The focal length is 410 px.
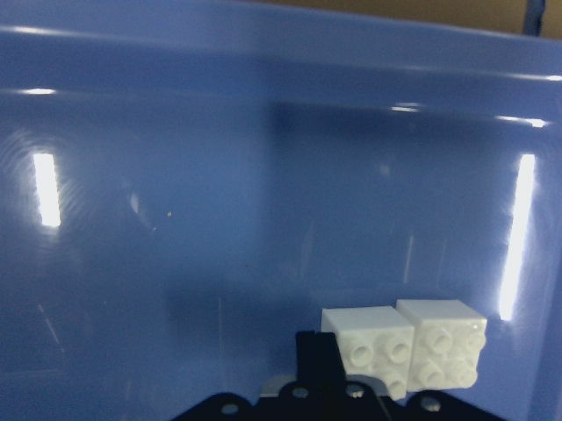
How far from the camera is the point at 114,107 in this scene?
13.6 cm

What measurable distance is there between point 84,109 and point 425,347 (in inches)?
6.08

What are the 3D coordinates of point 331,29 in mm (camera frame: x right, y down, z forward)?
(14, -55, 122)

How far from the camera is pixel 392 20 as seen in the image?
0.132 m

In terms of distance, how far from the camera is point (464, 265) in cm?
18.5

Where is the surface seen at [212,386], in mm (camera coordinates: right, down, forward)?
(-29, 72, 168)

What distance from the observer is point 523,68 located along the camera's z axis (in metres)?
0.143

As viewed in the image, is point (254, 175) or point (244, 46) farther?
point (254, 175)

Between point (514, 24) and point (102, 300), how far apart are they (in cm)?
19.6

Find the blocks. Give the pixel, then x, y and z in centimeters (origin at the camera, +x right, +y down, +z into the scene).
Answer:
[404, 346], at (4.8, 5.3, 16.1)

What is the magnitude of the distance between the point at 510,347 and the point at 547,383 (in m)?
0.038

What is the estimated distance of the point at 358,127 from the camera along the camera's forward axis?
15.9cm

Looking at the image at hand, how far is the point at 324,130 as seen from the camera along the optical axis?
15.6 centimetres

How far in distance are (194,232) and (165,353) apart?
0.050 metres

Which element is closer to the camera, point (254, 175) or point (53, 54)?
point (53, 54)

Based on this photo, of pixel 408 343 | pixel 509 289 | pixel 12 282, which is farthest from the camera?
pixel 509 289

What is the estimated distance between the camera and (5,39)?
107 mm

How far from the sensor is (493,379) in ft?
0.674
